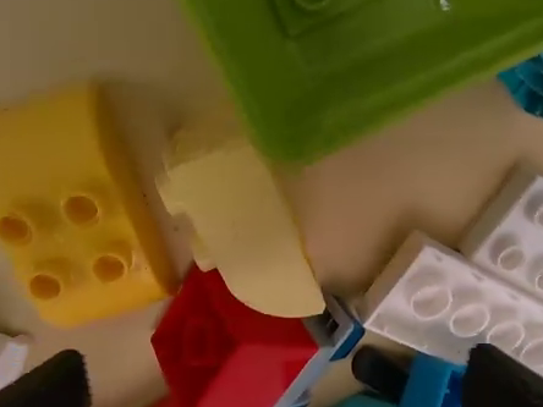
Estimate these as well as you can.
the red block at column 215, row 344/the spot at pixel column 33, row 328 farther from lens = the spot at pixel column 33, row 328
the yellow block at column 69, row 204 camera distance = 119 mm
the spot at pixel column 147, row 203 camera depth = 145 mm
